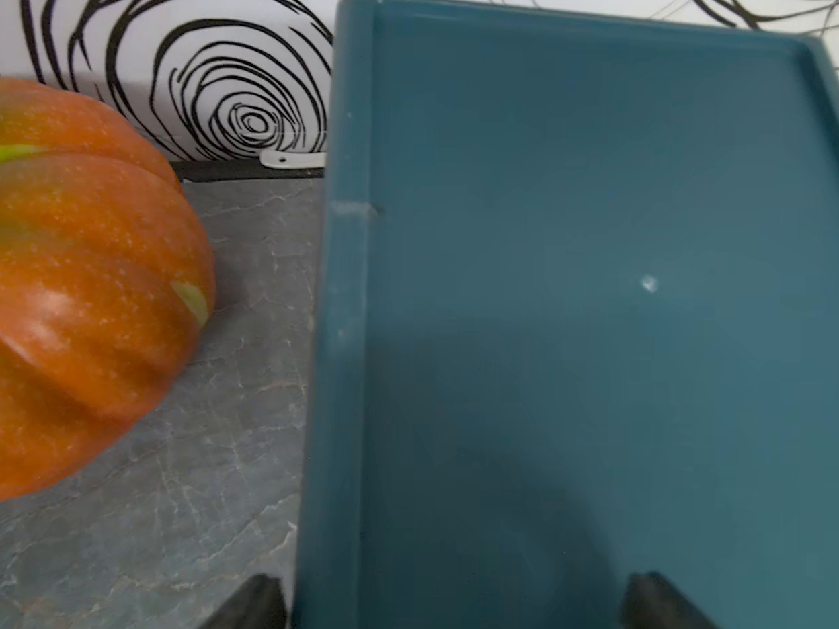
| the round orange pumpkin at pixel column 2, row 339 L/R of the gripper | left |
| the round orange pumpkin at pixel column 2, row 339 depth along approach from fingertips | 114 mm |
